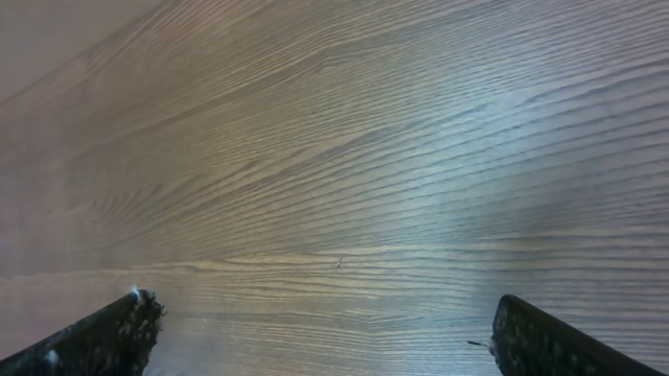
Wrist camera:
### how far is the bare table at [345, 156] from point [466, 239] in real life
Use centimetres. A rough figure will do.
15 cm.

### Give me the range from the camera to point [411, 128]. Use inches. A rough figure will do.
13 in.

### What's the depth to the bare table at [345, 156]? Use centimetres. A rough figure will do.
37 cm.

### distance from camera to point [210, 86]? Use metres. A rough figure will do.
0.45 m.

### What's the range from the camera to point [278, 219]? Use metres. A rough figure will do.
0.41 m.

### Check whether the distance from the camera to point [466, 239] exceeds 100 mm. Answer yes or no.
Yes.

